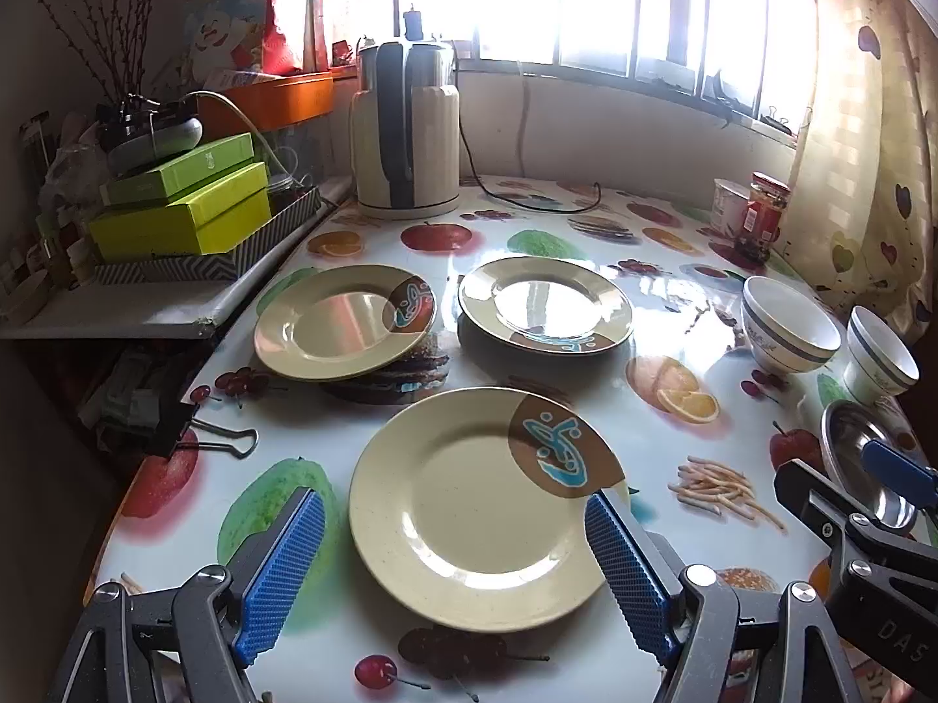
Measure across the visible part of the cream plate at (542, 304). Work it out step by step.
Physical size ≈ 14.6 cm
Edges: (460, 285), (631, 324)
Size in the image = sqrt((631 - 460)^2 + (324 - 285)^2) = 175 px
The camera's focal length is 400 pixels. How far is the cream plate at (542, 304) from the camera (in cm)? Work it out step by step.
Distance from the camera = focal length * physical size / size in the image = 400 * 14.6 / 175 = 33.4 cm
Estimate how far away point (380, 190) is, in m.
0.462
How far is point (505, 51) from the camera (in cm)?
51.6
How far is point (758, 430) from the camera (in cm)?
24.0
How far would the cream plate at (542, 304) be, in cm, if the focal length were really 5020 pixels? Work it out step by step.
Distance from the camera = focal length * physical size / size in the image = 5020 * 14.6 / 175 = 418.8 cm
